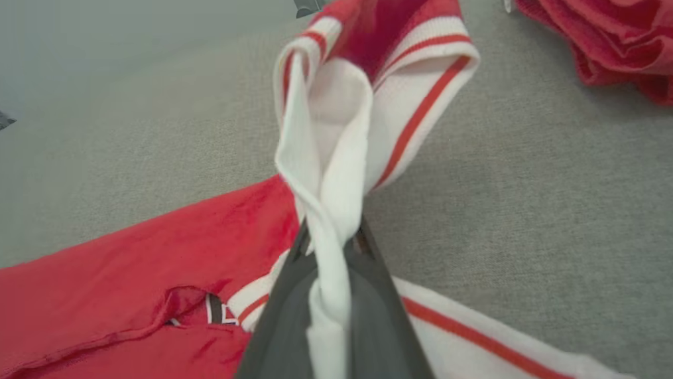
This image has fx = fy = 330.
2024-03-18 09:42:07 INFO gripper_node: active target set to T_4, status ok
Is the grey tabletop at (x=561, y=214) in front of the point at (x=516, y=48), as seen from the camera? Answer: Yes.
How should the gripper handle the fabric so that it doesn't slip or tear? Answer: Pinch firmly and lift slowly
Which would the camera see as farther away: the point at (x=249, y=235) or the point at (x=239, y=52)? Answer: The point at (x=239, y=52) lies farther out.
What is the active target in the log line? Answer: T_4
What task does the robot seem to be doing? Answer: Lifting or arranging clothing
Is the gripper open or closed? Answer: The gripper looks closed, with its fingertips together on the fabric.
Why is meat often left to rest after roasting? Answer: So it keeps its juices
